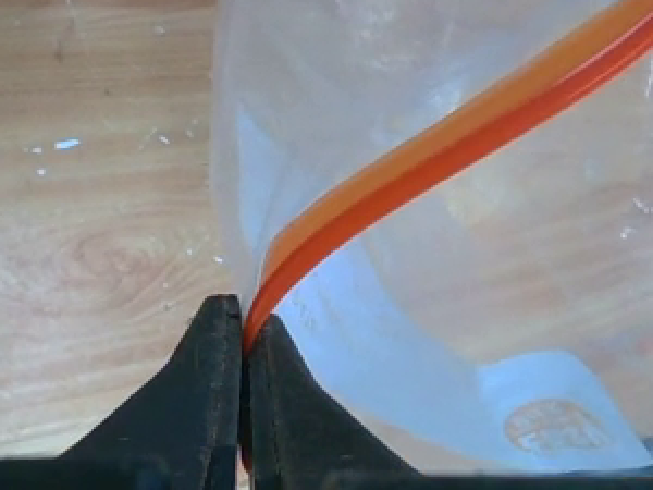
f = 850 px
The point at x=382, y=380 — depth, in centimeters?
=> Approx. 40.8 centimeters
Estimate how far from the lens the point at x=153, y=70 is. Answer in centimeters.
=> Approx. 30.8 centimeters
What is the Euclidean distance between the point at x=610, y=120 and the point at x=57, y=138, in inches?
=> Approx. 12.1 inches
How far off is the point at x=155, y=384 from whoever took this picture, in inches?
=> Approx. 4.1 inches
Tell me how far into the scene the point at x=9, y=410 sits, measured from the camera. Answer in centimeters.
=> Approx. 30.1 centimeters
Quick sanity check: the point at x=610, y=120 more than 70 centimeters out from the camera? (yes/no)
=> No
